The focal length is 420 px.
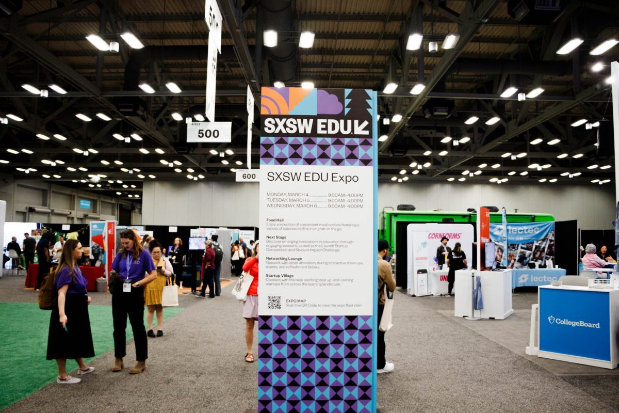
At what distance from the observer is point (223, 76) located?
12.4 m

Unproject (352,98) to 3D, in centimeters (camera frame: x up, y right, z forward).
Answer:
(72, 29, 284)

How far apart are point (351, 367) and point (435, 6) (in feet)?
23.4

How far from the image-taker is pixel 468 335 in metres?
6.65

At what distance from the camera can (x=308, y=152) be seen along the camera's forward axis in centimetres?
280

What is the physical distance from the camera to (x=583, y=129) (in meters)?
17.5

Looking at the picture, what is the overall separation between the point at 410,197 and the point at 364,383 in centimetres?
2194

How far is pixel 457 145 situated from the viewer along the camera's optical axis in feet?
65.3

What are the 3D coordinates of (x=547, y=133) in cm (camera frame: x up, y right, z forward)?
(258, 846, 1509)

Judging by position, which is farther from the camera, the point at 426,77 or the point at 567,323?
the point at 426,77

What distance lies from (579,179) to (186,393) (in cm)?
2578

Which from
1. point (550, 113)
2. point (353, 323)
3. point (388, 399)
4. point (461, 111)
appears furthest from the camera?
point (461, 111)

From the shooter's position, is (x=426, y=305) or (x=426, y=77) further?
(x=426, y=77)

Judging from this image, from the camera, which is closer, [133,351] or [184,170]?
[133,351]

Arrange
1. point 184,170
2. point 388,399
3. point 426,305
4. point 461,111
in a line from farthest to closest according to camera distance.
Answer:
point 184,170 > point 461,111 > point 426,305 > point 388,399

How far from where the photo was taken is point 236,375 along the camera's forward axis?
15.0 feet

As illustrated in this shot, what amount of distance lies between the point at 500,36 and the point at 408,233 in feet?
17.6

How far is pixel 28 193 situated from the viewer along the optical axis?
1035 inches

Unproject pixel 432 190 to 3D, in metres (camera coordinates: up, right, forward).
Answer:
(0.92, 6.98, 24.11)

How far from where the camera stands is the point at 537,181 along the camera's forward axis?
23812 millimetres

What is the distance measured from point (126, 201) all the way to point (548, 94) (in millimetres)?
37173

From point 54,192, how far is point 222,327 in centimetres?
2680

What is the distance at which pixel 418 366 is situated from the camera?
4941 millimetres
